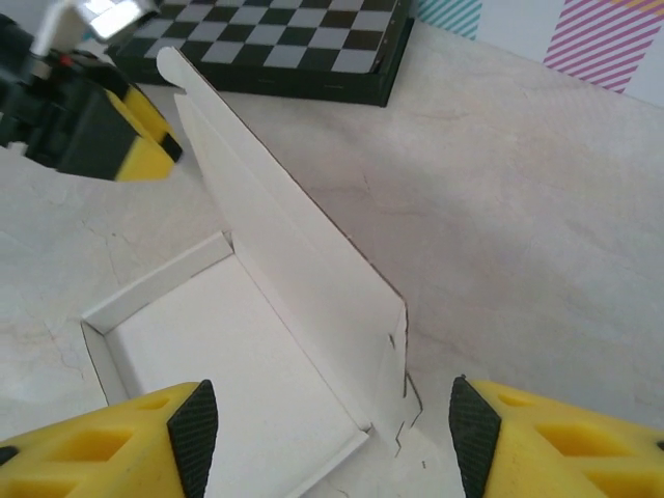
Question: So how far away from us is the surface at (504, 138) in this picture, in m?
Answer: 0.403 m

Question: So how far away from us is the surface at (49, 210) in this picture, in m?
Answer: 0.424 m

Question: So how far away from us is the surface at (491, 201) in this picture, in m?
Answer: 0.364 m

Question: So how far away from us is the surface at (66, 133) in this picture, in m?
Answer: 0.259 m

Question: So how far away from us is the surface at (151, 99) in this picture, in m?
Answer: 0.507 m

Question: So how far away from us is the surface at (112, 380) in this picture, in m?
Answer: 0.312 m

